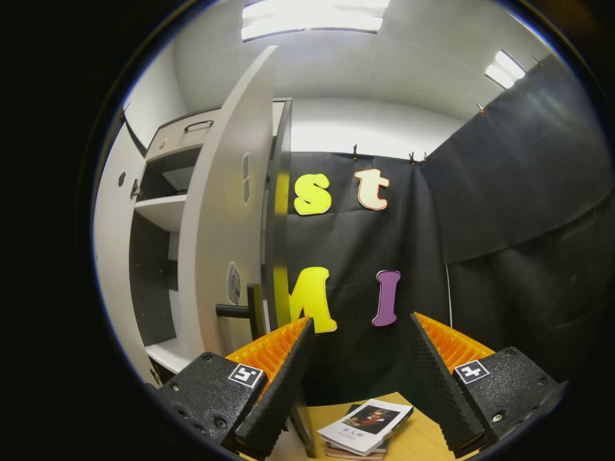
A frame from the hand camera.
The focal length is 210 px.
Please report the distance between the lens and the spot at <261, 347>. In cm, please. approximately 10.2 cm
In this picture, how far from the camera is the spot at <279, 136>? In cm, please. approximately 46.4 cm
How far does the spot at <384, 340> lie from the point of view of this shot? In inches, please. approximately 29.9 in
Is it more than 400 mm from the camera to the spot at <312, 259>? yes
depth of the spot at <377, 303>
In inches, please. approximately 31.3 in
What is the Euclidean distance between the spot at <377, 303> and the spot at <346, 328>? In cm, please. approximately 17.8 cm
